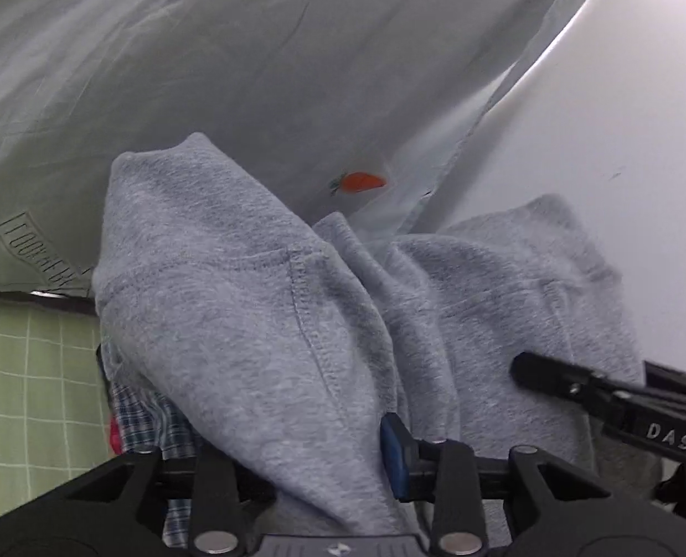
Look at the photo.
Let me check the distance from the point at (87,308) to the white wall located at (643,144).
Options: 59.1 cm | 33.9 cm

59.1 cm

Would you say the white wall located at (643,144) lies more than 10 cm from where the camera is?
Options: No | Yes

Yes

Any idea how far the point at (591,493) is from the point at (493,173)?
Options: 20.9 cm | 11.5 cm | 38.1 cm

38.1 cm

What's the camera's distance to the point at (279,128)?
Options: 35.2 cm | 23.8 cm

35.2 cm

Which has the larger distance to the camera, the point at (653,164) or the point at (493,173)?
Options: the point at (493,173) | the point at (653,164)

the point at (493,173)

